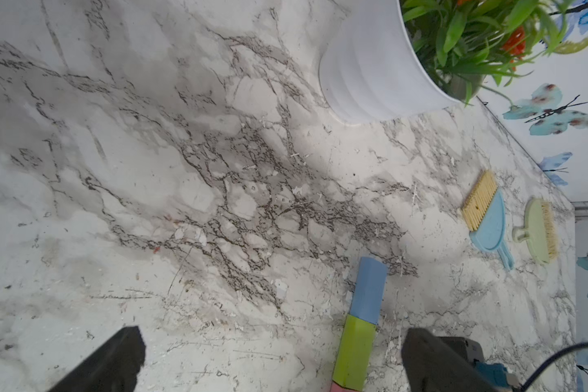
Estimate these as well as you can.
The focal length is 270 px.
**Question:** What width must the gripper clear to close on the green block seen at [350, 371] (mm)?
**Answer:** 31 millimeters

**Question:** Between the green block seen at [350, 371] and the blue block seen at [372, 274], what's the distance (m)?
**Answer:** 0.090 meters

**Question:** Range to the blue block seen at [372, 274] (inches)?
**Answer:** 11.6 inches

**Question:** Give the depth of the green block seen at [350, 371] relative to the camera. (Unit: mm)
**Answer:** 265 millimeters

